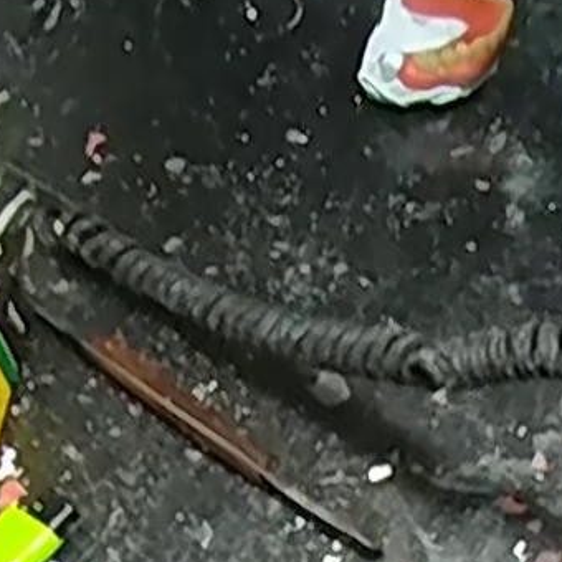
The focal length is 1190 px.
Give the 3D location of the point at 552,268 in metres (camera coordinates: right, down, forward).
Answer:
(0.097, -0.005, 0.421)

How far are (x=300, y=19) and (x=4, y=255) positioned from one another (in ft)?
0.637

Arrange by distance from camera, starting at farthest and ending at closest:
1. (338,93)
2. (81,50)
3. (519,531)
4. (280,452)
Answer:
(81,50), (338,93), (280,452), (519,531)

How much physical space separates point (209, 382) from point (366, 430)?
5.9 centimetres

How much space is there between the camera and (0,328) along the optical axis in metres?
0.414

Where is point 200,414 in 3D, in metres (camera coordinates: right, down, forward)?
(-0.026, 0.043, 0.388)

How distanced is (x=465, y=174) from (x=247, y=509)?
0.547ft

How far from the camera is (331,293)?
43.3 cm

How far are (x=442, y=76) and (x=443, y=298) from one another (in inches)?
4.01

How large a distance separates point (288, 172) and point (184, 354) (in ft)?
0.319

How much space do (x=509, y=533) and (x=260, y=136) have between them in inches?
8.35

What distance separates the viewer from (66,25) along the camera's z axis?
22.64 inches

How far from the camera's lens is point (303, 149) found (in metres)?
0.485

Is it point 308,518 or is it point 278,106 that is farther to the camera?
point 278,106

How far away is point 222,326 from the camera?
397 millimetres

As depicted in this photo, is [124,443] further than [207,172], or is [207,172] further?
[207,172]

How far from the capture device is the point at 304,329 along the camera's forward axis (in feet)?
1.206

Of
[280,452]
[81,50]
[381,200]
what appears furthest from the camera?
[81,50]

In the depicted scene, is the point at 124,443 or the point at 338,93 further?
the point at 338,93

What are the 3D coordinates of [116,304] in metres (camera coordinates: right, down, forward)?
(-0.059, 0.009, 0.438)

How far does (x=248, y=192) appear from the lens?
1.550ft

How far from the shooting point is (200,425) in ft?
1.269

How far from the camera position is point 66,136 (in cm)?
51.3
